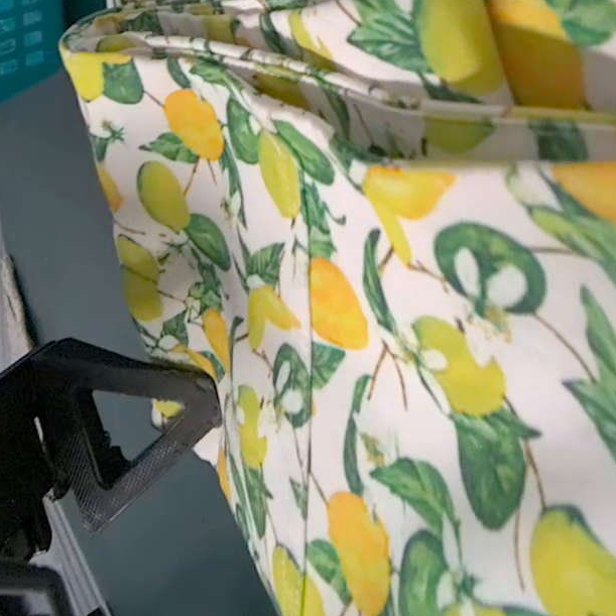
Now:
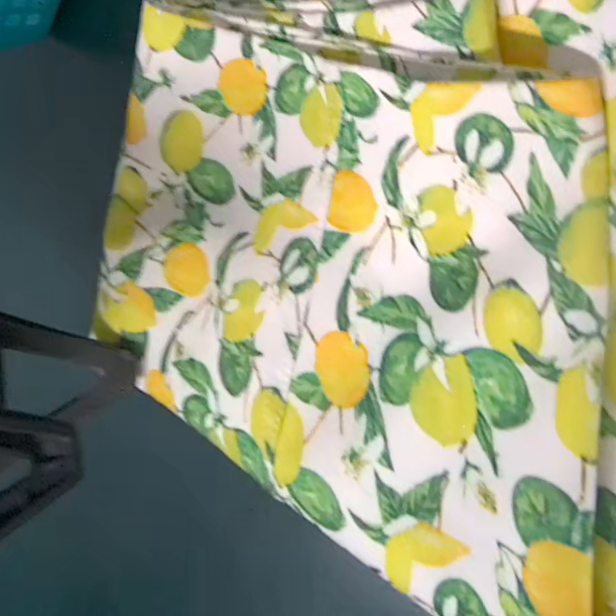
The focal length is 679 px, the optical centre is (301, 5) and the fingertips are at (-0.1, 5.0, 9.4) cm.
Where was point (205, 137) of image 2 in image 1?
[184, 189]
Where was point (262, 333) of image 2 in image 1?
[269, 467]
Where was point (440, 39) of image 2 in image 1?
[391, 61]
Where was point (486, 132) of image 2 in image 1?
[486, 253]
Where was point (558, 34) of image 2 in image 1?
[592, 29]
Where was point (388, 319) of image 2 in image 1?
[409, 495]
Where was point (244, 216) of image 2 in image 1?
[239, 294]
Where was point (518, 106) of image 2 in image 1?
[534, 212]
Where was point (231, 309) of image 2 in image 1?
[240, 419]
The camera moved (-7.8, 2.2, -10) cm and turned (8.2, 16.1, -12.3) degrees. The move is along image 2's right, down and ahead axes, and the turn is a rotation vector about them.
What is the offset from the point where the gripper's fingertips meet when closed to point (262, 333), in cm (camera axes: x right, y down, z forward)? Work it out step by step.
Match in image 1: (269, 467)
Lens distortion: small
Without the rotation = (269, 467) rotated by (-8.2, -16.1, 12.3) degrees = (-81, 629)
Shift in x = -81 - 262 = -343 px
Pixels from centre = -81 - 301 = -382 px
Depth = (focal length × move right - pixels from centre × move ahead) / shift = (679 × (-7.8) - (-382) × (-10)) / (-343) = (-5296.2 - 3820) / (-343) = -9116.2 / (-343) = 26.6 cm
Right of the camera ≈ -1.5 cm
Down from the camera ≈ 12.1 cm
From the fingertips = (right, down, depth) - fingertips = (-1.5, 12.1, 26.6) - (-0.1, 5.0, 9.4) = (-1.4, 7.1, 17.2) cm
If I closed now, would that point be between the fingertips? no
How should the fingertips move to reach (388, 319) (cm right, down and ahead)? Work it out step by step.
Match in image 1: (409, 495)
Lens distortion: small
Without the rotation = (409, 495) rotated by (-8.2, -16.1, 12.3) degrees = (85, 664)
Shift in y = 664 - 319 = 345 px
Pixels from centre = 664 - 5 = 659 px
Depth = (focal length × move down - pixels from centre × move ahead) / shift = (679 × 2.2 - 659 × (-10)) / 345 = (1493.8 - (-6590)) / 345 = 8083.8 / 345 = 23.4 cm
Right of the camera ≈ 3.0 cm
Down from the camera ≈ 10.1 cm
From the fingertips = (right, down, depth) - fingertips = (3.0, 10.1, 23.4) - (-0.1, 5.0, 9.4) = (3.1, 5.1, 14.0) cm
If I closed now, would that point be between the fingertips? no
